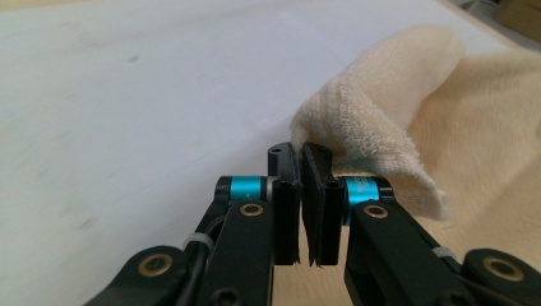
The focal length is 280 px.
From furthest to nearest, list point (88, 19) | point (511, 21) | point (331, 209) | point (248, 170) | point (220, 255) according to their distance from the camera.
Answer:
point (511, 21), point (88, 19), point (248, 170), point (331, 209), point (220, 255)

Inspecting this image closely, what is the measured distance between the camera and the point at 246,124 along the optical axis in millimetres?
221

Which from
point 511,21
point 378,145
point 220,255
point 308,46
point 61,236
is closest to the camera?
point 220,255

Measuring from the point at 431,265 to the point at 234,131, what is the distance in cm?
17.5

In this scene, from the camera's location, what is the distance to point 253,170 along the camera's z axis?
198 millimetres

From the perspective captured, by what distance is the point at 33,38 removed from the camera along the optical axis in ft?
0.719

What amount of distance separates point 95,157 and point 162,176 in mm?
44

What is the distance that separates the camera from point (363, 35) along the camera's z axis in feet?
1.160

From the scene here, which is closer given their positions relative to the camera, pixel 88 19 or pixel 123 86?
pixel 123 86

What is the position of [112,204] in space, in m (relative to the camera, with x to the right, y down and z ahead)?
(-0.092, 0.030, 0.161)

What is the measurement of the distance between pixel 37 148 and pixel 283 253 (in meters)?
0.174

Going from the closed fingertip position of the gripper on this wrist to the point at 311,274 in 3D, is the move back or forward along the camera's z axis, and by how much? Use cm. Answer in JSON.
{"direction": "forward", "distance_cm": 5.1}

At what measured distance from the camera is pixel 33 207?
151 mm

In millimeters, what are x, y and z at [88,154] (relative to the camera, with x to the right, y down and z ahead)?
(-116, 1, 175)

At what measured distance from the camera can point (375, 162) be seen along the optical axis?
0.109 meters

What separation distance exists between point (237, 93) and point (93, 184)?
0.128 metres

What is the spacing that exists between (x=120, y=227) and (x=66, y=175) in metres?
0.048

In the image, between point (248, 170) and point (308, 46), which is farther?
point (308, 46)

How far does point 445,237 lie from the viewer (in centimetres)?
19.9

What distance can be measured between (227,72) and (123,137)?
10.8cm

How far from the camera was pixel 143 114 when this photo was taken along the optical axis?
0.666 feet

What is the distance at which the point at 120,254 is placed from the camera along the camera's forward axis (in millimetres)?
148

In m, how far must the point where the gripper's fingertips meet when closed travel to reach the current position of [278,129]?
0.116

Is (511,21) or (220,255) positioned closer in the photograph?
(220,255)

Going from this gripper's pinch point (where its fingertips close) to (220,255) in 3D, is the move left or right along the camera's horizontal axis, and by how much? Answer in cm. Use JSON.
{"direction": "left", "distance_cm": 2.0}

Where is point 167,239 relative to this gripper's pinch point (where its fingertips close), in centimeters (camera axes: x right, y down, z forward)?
(-6.8, 4.2, 4.4)

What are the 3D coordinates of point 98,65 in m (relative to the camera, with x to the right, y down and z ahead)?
(-0.137, -0.070, 0.219)
